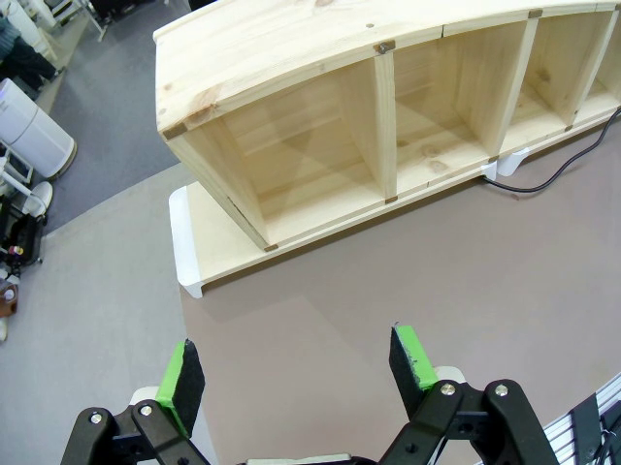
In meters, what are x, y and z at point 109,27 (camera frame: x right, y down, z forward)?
(-2.490, -2.607, 3.291)

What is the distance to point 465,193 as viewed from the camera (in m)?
0.550

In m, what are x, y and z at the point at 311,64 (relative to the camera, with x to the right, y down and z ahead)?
(0.001, -0.144, 0.267)

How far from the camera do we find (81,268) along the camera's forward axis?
1.811 m

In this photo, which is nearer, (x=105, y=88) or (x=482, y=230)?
(x=482, y=230)

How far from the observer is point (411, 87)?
0.566 m

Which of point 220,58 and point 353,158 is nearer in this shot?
point 220,58

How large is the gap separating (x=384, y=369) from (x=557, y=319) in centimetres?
28.1

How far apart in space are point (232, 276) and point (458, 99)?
0.486 m

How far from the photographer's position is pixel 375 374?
471 millimetres

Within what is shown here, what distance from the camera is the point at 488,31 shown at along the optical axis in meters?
0.345

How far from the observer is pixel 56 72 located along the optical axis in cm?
315.3

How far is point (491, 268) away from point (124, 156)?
229.0 centimetres

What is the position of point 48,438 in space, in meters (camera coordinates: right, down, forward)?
(-1.553, 1.190, 1.406)

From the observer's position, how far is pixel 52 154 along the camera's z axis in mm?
2066

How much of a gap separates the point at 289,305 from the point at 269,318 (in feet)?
0.125

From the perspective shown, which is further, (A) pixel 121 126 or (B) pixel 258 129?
(A) pixel 121 126

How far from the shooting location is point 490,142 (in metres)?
0.482

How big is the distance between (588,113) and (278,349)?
698 mm

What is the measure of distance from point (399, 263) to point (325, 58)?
0.346 metres

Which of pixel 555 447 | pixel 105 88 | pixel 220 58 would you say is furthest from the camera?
pixel 105 88

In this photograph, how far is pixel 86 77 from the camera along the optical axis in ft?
9.244

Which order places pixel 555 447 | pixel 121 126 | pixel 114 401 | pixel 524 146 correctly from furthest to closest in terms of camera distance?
pixel 121 126 > pixel 114 401 > pixel 524 146 > pixel 555 447
